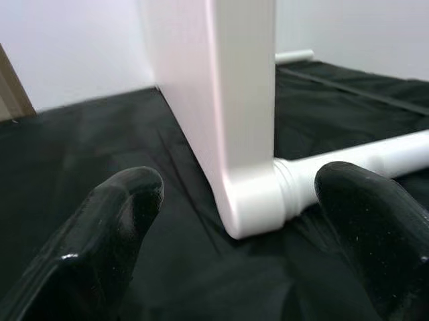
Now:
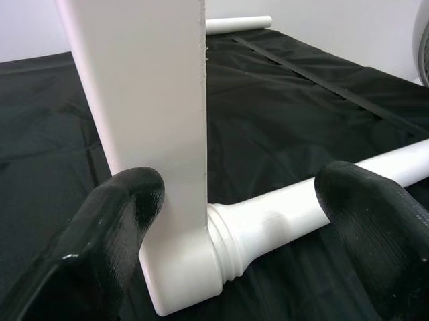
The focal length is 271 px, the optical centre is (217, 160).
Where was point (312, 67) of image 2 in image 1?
[355, 83]
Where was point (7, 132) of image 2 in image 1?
[105, 139]
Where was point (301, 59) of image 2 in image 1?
[343, 79]
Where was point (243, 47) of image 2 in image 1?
[289, 74]
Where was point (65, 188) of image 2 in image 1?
[153, 170]
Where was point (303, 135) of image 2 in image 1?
[349, 129]
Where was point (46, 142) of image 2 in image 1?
[135, 144]
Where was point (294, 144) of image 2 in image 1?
[341, 136]
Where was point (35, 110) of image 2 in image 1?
[123, 126]
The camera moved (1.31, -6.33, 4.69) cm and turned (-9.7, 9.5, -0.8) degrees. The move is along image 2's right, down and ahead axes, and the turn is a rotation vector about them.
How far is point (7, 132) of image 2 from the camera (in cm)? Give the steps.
In image 1: (105, 139)
Lens distortion: small
With the camera's turn undone = (105, 139) rotated by (9.7, -9.5, 0.8) degrees = (44, 85)
Disparity in y = 85 - 132 = -47 px
Pixels from centre = 85 - 160 = -75 px
Depth = (focal length × move down - pixels from centre × move ahead) / disparity = (271 × (-6.33) - (-75) × 4.69) / (-47) = (-1715.43 - (-351.75)) / (-47) = -1363.68 / (-47) = 29.0 cm
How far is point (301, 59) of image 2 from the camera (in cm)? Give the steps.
In image 1: (343, 79)
Lens distortion: small
With the camera's turn undone = (343, 79) rotated by (9.7, -9.5, 0.8) degrees = (299, 34)
Disparity in y = 34 - 59 = -25 px
Pixels from centre = 34 - 160 = -126 px
Depth = (focal length × move down - pixels from centre × move ahead) / disparity = (271 × (-6.33) - (-126) × 4.69) / (-25) = (-1715.43 - (-590.94)) / (-25) = -1124.49 / (-25) = 45.0 cm
